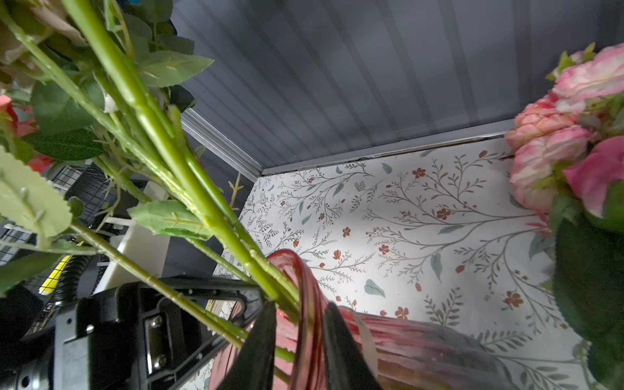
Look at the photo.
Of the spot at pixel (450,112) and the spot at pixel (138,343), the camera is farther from the spot at pixel (450,112).
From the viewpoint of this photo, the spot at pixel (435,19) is 25.1 cm away.
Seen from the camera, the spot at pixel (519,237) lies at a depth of 23.1 cm.
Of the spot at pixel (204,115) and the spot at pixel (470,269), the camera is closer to the spot at pixel (470,269).
